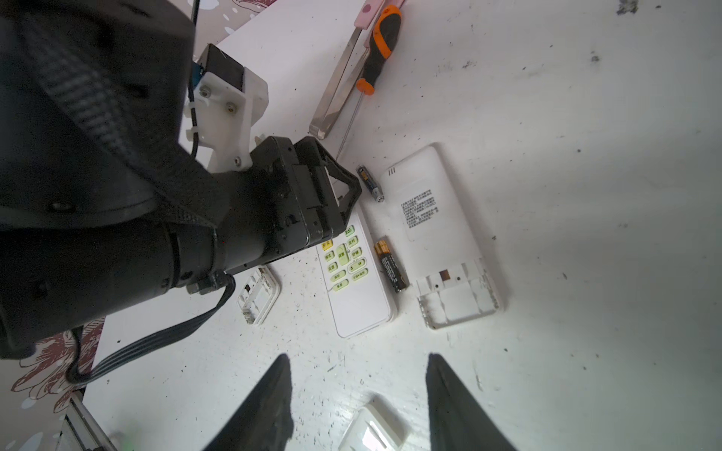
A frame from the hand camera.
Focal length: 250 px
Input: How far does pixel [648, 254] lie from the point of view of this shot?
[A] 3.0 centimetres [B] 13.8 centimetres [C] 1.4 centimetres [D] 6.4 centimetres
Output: B
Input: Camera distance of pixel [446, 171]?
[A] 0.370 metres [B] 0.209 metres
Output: B
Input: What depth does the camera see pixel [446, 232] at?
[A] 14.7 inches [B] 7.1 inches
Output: B
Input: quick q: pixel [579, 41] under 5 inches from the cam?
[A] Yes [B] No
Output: B
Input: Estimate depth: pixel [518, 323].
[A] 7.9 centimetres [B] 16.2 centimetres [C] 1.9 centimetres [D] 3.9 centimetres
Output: B
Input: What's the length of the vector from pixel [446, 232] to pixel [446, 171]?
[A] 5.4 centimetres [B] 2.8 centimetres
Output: A
